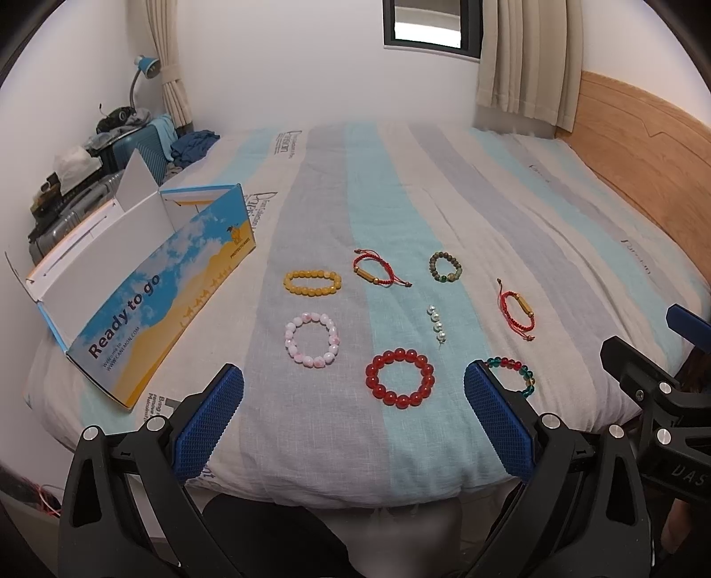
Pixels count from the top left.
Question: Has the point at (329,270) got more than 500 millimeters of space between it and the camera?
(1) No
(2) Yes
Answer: 1

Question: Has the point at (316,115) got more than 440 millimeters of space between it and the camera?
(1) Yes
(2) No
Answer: 1

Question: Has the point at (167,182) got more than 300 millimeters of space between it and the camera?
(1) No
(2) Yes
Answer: 2

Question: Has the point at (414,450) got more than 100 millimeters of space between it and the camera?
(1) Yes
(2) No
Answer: 1

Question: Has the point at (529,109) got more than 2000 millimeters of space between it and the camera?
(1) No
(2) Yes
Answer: 1

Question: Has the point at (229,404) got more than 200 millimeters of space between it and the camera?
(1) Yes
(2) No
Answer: 2

